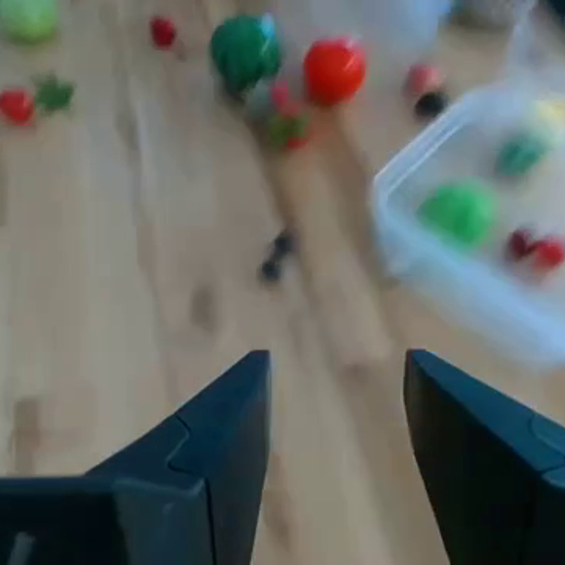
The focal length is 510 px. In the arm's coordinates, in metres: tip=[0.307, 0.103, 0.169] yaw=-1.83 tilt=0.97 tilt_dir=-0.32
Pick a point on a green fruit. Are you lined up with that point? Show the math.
Green fruit: pixel (455, 212)
Going straight down, the gripper lands at: (283, 523)
Error right in the image ≈ 0.109 m
Error up in the image ≈ 0.182 m
Image right, in the arm's axes = (cos(yaw), sin(yaw)) = (cos(-1.83), sin(-1.83)) = (-0.256, -0.967)
Image up, in the arm's axes = (-sin(yaw), cos(yaw)) = (0.967, -0.256)
Move = error right × image right + error up × image up = 0.109 × (-0.256, -0.967) + 0.182 × (0.967, -0.256) = (0.148, -0.152) m
Target = tip + move = (0.307, 0.103) + (0.148, -0.152) = (0.455, -0.049) m
Length of the move = √(0.148² + (-0.152)²) = 0.212 m
Lined up (within 0.02 m)? 0.212 ≥ 0.02, so no
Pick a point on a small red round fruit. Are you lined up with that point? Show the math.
Small red round fruit: pixel (335, 60)
Going straight down, the gripper lands at: (283, 523)
Error right in the image ≈ 0.037 m
Error up in the image ≈ 0.349 m
Image right, in the arm's axes = (cos(yaw), sin(yaw)) = (cos(-1.83), sin(-1.83)) = (-0.256, -0.967)
Image up, in the arm's axes = (-sin(yaw), cos(yaw)) = (0.967, -0.256)
Move = error right × image right + error up × image up = 0.037 × (-0.256, -0.967) + 0.349 × (0.967, -0.256) = (0.328, -0.125) m
Target = tip + move = (0.307, 0.103) + (0.328, -0.125) = (0.635, -0.022) m
Length of the move = √(0.328² + (-0.125)²) = 0.351 m
Lined up (within 0.02 m)? 0.351 ≥ 0.02, so no
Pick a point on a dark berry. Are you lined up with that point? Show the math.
Dark berry: pixel (432, 102)
Going straight down, the gripper lands at: (283, 523)
Error right in the image ≈ 0.130 m
Error up in the image ≈ 0.346 m
Image right, in the arm's axes = (cos(yaw), sin(yaw)) = (cos(-1.83), sin(-1.83)) = (-0.256, -0.967)
Image up, in the arm's axes = (-sin(yaw), cos(yaw)) = (0.967, -0.256)
Move = error right × image right + error up × image up = 0.130 × (-0.256, -0.967) + 0.346 × (0.967, -0.256) = (0.301, -0.214) m
Target = tip + move = (0.307, 0.103) + (0.301, -0.214) = (0.608, -0.111) m
Length of the move = √(0.301² + (-0.214)²) = 0.369 m
Lined up (within 0.02 m)? 0.369 ≥ 0.02, so no
